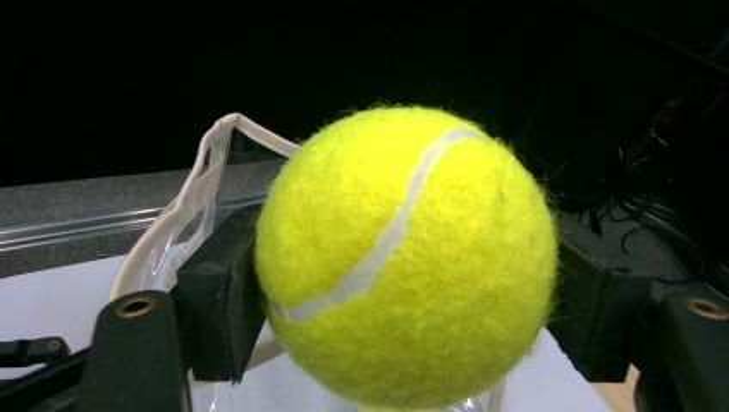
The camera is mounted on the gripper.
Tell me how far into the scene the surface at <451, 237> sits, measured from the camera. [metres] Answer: About 0.060 metres
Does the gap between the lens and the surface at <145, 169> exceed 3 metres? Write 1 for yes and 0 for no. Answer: 0
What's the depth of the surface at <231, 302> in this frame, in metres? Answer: About 0.070 metres
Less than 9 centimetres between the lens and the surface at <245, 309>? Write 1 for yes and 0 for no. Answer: 1
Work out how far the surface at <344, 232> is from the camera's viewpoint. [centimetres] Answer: About 6.2 centimetres
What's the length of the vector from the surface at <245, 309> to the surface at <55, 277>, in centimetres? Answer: About 38.1 centimetres
